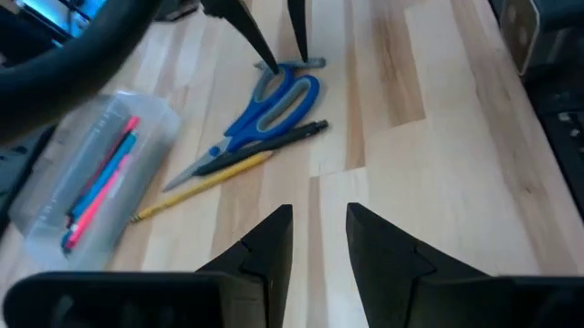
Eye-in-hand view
Input: Along the horizontal axis, is the end effector left of the yellow pencil @ (x=258, y=158)? True or false?
Output: false
Input: Is the gap between the gripper fingertips and the black pen @ (x=305, y=131) at most 10 centimetres, measured in a straight line? True or false?
Output: false
